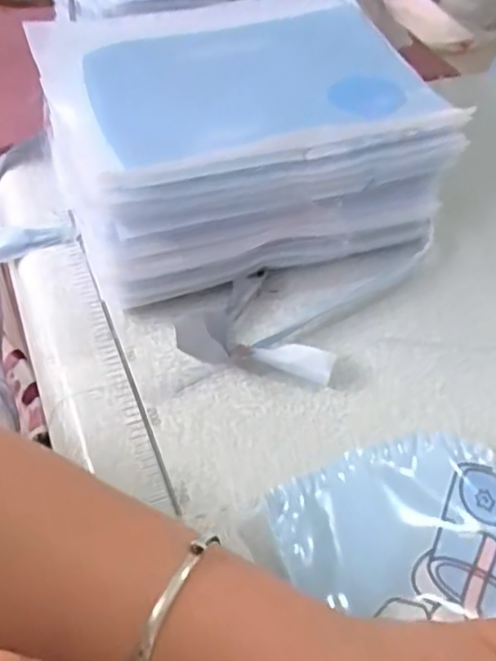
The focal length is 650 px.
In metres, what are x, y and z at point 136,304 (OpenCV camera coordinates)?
(-0.071, -0.017, 0.414)

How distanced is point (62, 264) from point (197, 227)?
0.122 m

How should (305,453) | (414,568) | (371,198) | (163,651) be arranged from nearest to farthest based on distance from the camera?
1. (163,651)
2. (414,568)
3. (305,453)
4. (371,198)

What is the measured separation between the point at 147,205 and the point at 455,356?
216 millimetres

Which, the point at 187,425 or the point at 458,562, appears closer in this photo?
the point at 458,562

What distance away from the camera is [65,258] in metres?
0.457

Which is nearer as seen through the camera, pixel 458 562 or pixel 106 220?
pixel 458 562

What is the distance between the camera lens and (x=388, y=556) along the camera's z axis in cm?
31.3

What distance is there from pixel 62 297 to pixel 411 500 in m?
0.258

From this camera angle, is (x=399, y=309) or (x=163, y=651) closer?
(x=163, y=651)

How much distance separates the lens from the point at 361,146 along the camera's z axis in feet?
1.275

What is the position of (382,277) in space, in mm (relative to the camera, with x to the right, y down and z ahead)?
(95, -37, 458)

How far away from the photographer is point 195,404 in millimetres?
382

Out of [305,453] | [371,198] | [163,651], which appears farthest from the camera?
[371,198]

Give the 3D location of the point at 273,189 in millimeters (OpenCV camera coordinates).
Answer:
(15, -84, 387)

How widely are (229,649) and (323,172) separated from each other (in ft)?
0.875

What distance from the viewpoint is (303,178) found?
0.390 m

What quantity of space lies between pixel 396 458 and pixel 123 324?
0.612ft

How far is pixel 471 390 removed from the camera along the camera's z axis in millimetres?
401

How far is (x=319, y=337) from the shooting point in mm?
420

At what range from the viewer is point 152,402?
0.379 m

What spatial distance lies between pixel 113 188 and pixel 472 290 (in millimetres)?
260

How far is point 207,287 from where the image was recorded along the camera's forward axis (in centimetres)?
42.6
